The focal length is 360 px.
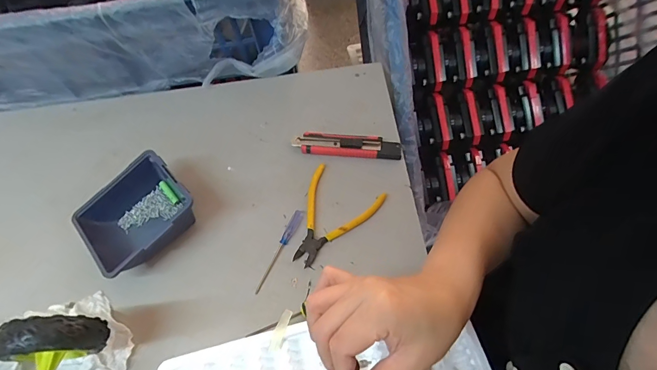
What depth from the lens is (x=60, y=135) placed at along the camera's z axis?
2.012ft

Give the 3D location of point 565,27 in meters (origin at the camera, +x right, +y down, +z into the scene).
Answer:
(0.564, -0.376, 0.858)

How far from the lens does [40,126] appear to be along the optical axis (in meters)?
0.632

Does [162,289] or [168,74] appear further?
[168,74]

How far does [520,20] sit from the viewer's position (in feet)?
2.790

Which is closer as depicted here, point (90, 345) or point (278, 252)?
point (90, 345)

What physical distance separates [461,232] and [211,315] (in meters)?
0.326

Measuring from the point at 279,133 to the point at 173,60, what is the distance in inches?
9.14

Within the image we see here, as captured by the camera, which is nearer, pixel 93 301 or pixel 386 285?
pixel 386 285

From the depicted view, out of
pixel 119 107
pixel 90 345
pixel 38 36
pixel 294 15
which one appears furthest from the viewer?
pixel 294 15

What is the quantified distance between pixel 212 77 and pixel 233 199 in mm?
246

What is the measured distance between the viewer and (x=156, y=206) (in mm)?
531

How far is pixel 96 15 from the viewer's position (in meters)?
0.530

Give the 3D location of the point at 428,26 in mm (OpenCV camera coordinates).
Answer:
(236, -374, 849)

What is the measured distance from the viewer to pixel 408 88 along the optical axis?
0.639 metres

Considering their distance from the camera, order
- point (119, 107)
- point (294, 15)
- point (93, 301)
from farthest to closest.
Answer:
point (294, 15) > point (119, 107) > point (93, 301)

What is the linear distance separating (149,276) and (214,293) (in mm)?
97

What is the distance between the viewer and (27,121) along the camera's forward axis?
0.641 m

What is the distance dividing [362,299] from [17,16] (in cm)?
63.2

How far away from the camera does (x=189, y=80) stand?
669 millimetres

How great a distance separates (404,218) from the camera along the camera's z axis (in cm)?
50.4

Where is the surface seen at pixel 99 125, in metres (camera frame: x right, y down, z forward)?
(-0.391, -0.102, 0.616)

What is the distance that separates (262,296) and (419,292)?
265 millimetres
